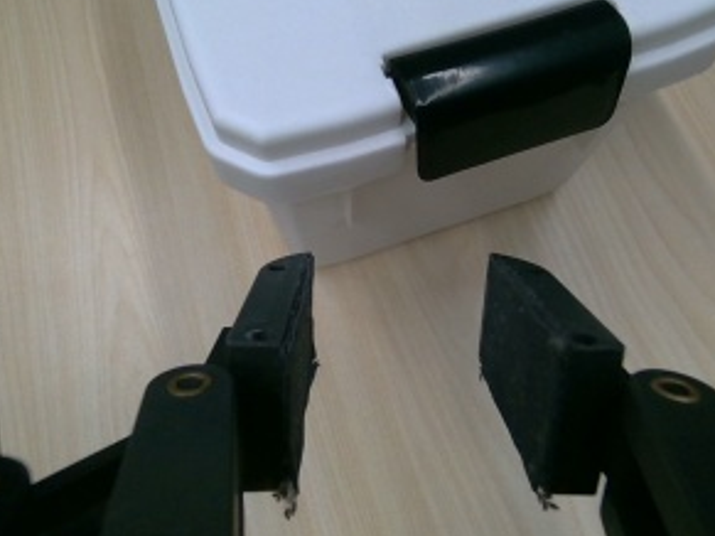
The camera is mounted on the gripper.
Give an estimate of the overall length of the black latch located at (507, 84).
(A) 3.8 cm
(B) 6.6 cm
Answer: B
